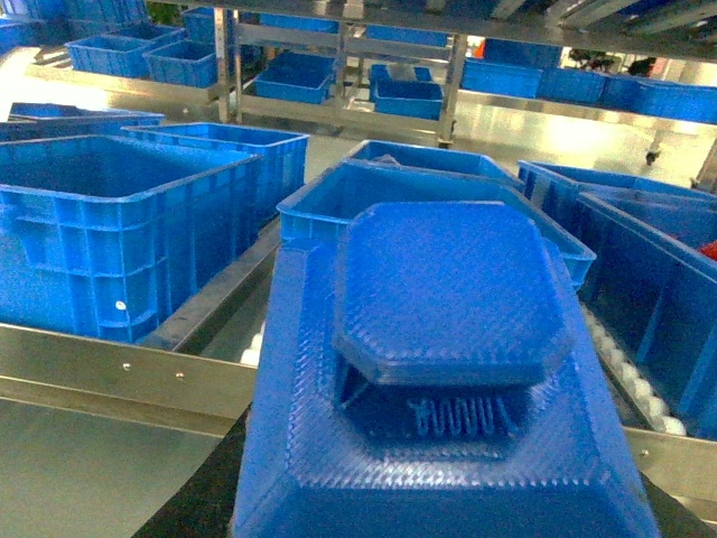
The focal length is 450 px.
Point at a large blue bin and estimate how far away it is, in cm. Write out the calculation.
Position in the image: (456, 397)
Edge pixels: (259, 370), (601, 370)
Size in pixels = 601 − 259 = 342 px
Actual size ≈ 5.1 cm
Depth = focal length × actual size ÷ size in pixels = 450 × 5.1 ÷ 342 = 6.7 cm
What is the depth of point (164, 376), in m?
0.460
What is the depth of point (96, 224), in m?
0.415
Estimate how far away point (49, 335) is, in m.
0.455
